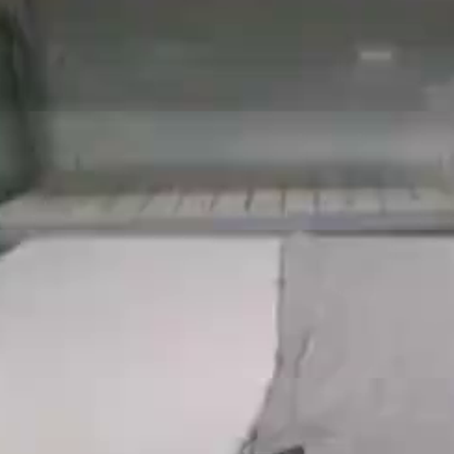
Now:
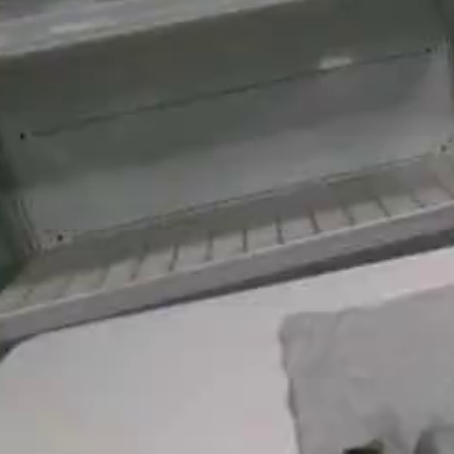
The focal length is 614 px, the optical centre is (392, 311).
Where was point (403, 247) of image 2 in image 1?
[392, 236]
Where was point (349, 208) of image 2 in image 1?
[351, 191]
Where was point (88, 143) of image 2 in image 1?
[122, 80]
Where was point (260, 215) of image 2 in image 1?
[267, 181]
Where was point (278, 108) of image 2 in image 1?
[307, 85]
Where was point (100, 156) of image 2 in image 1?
[132, 95]
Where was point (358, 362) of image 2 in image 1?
[319, 312]
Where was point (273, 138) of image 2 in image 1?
[296, 112]
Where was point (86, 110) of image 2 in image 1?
[127, 49]
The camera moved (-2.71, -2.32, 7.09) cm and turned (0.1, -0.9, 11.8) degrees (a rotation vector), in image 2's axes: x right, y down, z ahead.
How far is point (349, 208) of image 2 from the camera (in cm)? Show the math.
Same point in image 1: (351, 191)
Lens distortion: small
Without the rotation = (351, 191) rotated by (-0.1, 0.9, -11.8) degrees = (337, 202)
Shift in x = 337 - 349 = -12 px
Pixels from centre = 337 - 392 = -55 px
Depth = (focal length · move right - pixels from centre · move ahead) / shift = (614 · (-2.71) - (-55) · 7.09) / (-12) = (-1663.94 - (-389.95)) / (-12) = -1273.99 / (-12) = 106.2 cm
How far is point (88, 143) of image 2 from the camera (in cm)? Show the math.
Same point in image 1: (122, 80)
Lens distortion: small
Without the rotation = (122, 80) rotated by (-0.1, 0.9, -11.8) degrees = (93, 142)
Shift in x = 93 - 88 = 5 px, too small to triangulate
Depth ≈ 115.2 cm
